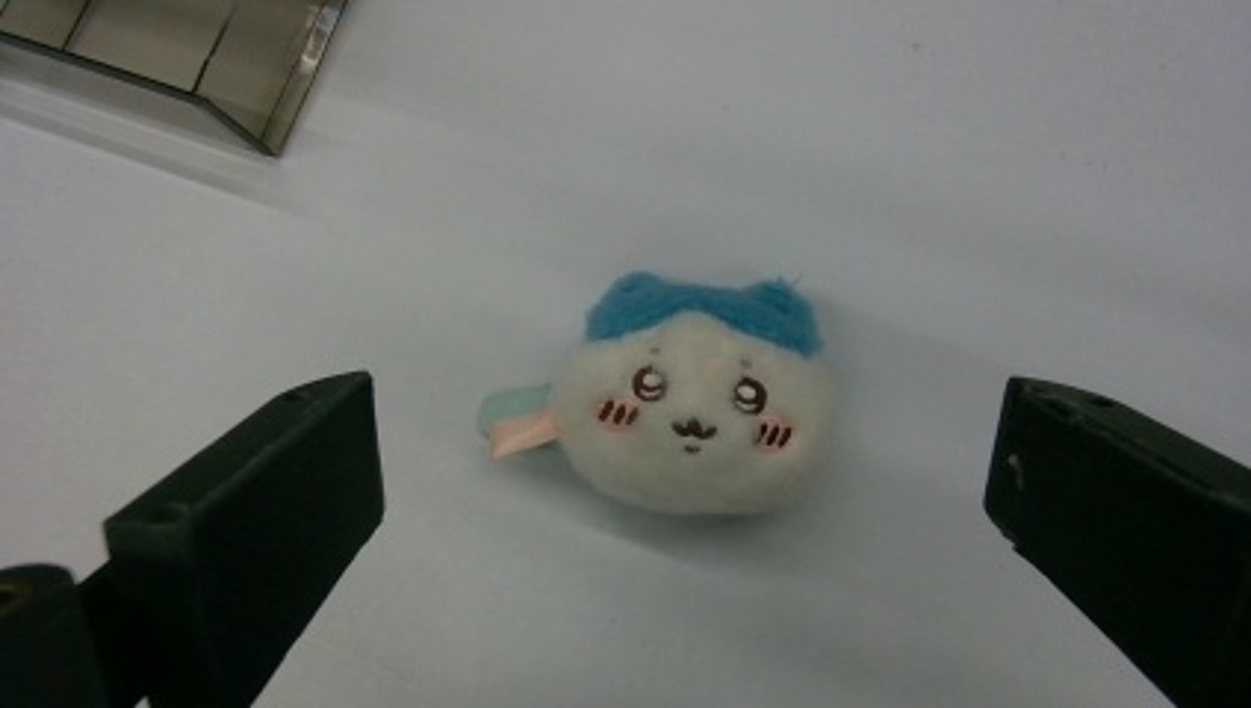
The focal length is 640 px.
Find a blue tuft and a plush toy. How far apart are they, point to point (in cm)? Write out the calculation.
Blue tuft: at (765, 311), depth ≈ 13.8 cm
Plush toy: at (683, 411), depth ≈ 13.0 cm
Offset in the image plane ≈ 2.8 cm
Depth offset = 13.8 - 13.0 = 0.8 cm
Straight-line distance = √(offset in the image plane² + depth offset²) = √(2.8² + 0.8²) = 2.9 cm
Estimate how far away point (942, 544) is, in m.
0.16
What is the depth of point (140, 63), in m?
0.19
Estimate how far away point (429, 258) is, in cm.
17.9
